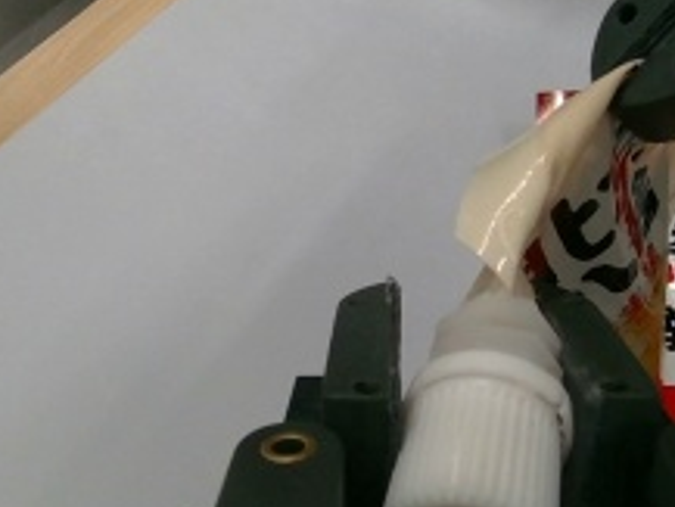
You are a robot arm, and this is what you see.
pixel (97,48) z-depth (metres):
0.491
pixel (262,23) distance to camera (metres):
0.445
pixel (38,191) distance to camera (metres):
0.385
farther item, pixel (250,147) vs pixel (639,437):
pixel (250,147)
camera range to pixel (536,321) (metres):
0.090
distance from camera to pixel (244,191) (metres):
0.357
